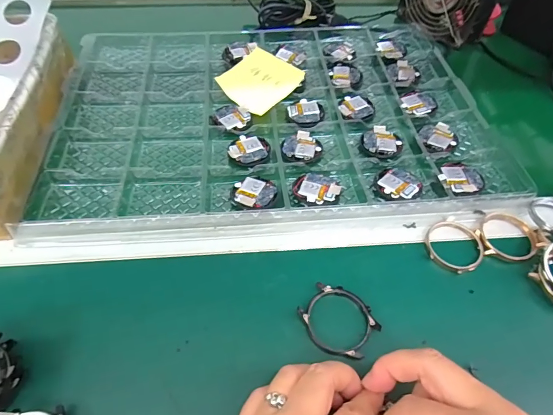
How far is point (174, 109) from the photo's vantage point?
1.368 feet

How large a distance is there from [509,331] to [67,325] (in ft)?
1.060

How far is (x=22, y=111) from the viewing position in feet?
1.062

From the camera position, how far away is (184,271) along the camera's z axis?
0.951ft

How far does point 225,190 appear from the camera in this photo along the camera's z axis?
34.2 centimetres

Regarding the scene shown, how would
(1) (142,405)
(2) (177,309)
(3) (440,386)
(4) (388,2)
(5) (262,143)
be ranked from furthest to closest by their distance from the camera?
1. (4) (388,2)
2. (5) (262,143)
3. (2) (177,309)
4. (1) (142,405)
5. (3) (440,386)

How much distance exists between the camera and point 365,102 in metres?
0.422

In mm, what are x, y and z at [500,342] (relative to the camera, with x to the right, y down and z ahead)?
(164, 99, 271)

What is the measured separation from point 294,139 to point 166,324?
0.218 m

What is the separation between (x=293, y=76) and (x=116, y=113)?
20.1 centimetres

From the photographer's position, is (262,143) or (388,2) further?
(388,2)

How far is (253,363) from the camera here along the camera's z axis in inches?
9.88

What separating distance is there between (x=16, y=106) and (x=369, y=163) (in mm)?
326

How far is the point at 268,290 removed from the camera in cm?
28.3

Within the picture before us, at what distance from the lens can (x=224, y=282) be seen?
0.286 m

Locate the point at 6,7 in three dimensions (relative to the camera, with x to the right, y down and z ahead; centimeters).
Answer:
(-30.2, -22.3, 40.9)

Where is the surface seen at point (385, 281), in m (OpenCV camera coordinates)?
(0.086, 0.058, 0.292)

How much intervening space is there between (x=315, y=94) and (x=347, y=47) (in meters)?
0.103

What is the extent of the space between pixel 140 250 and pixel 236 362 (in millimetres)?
119

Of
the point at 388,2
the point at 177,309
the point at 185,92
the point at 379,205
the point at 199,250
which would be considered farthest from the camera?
the point at 388,2

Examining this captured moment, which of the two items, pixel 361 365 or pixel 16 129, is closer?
pixel 361 365

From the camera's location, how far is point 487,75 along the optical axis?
0.600 meters

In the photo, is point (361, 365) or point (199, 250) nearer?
point (361, 365)
